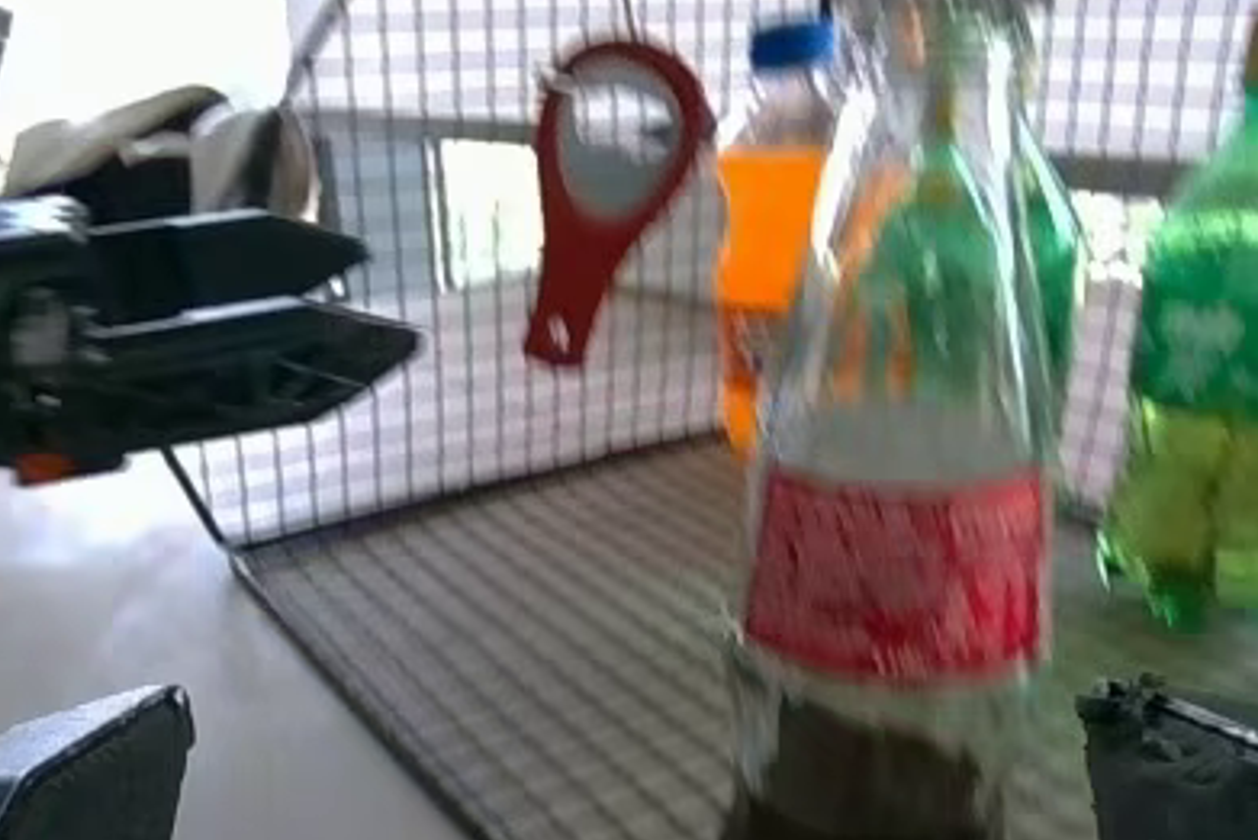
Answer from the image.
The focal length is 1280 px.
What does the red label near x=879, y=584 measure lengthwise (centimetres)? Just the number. 4.6
